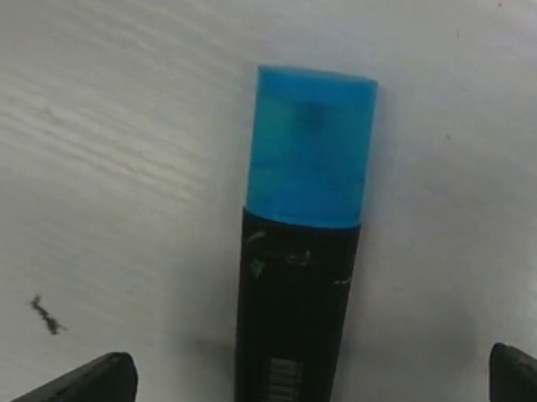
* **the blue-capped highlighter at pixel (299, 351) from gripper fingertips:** 7 millimetres
